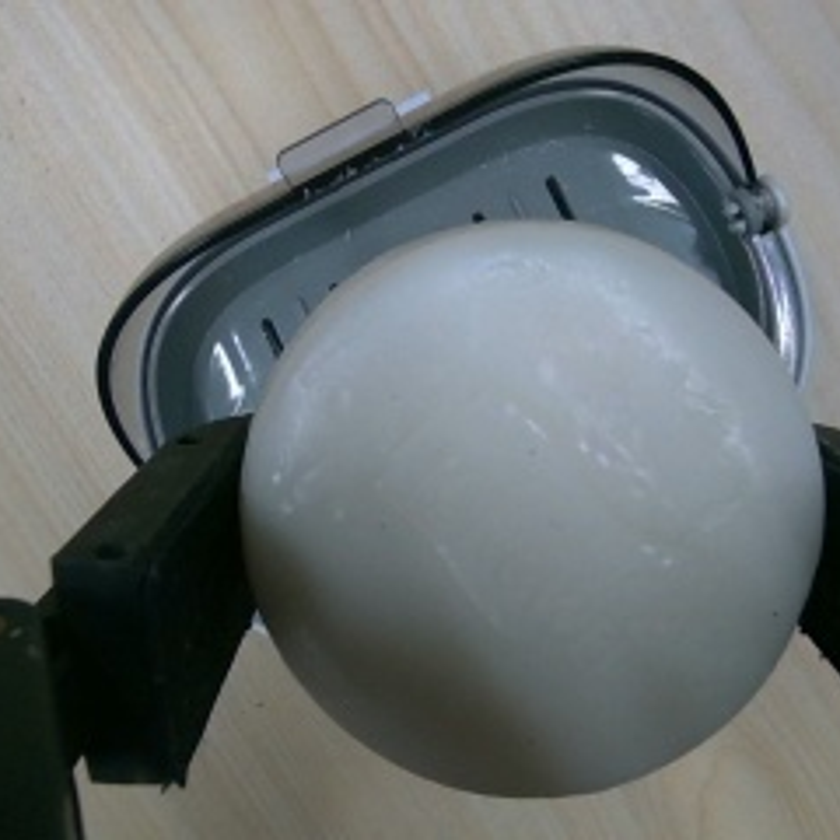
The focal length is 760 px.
How far should the jaws open to grab the white ball? Report lengths in centimetres. Number only.
Answer:
6.1
What is the depth value of the white ball? Report lengths in centimetres. Number only.
Answer:
7.4
